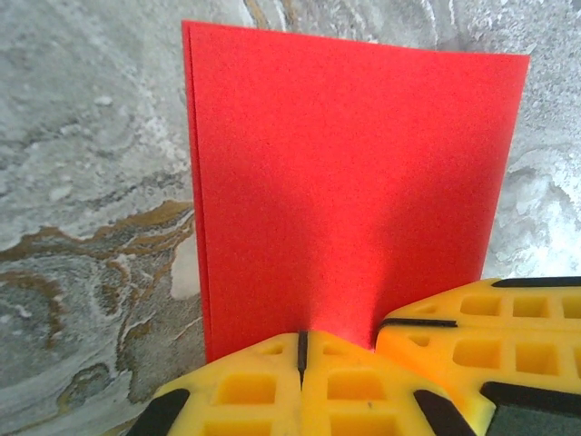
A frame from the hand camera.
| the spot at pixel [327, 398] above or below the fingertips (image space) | below |
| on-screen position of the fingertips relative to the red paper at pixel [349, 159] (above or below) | below |
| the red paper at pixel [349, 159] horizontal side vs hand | right |
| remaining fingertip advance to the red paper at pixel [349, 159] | 0.012 m |
